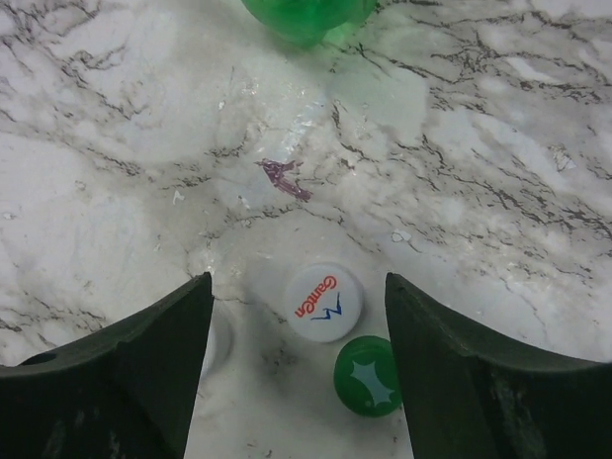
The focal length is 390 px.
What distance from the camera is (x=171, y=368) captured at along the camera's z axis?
0.354 feet

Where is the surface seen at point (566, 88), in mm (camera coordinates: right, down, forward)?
(102, -56, 150)

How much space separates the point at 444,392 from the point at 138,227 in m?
0.153

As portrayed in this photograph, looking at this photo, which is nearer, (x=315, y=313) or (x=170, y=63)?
(x=315, y=313)

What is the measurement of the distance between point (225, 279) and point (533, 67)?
155 millimetres

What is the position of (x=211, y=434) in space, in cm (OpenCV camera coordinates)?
(-4.3, 9.3, 17.3)

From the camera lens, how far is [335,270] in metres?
0.154

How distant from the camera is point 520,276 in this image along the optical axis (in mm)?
151

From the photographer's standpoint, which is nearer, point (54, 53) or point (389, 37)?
point (389, 37)

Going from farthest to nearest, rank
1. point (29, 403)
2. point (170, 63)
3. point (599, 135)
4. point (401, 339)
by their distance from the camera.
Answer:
1. point (170, 63)
2. point (599, 135)
3. point (401, 339)
4. point (29, 403)

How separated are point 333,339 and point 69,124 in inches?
6.48

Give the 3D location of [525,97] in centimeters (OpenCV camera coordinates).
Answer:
(8.8, -5.3, 15.3)

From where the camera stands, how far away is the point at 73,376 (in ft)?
0.217

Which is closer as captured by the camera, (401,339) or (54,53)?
(401,339)

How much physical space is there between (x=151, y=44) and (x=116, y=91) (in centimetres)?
2.8

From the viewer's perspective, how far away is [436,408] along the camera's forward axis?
0.279 feet

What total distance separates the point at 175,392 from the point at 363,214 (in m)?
0.097

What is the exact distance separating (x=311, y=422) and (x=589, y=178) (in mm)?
150

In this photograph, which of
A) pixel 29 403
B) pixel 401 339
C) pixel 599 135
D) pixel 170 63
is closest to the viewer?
pixel 29 403

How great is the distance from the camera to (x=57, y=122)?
0.635 feet

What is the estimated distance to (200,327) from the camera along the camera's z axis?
0.439ft

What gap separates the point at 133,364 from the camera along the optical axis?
0.087 meters

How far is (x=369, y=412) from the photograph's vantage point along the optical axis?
5.87 inches
